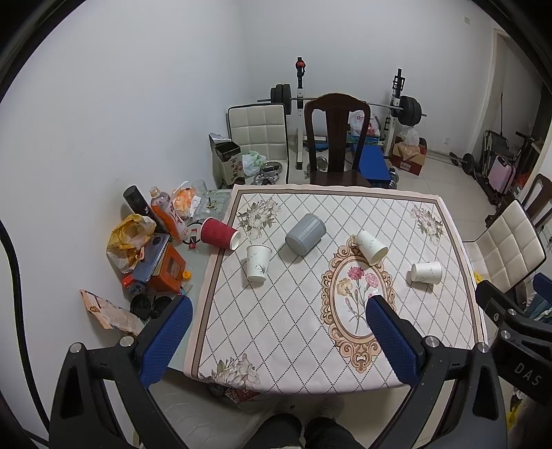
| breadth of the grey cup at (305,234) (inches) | 3.3 |
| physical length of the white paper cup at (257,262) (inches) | 4.0 |
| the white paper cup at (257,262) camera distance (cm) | 56.2 |
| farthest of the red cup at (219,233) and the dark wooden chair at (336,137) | dark wooden chair |
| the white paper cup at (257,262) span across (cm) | 5.9 |
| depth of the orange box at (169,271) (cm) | 54.4 |
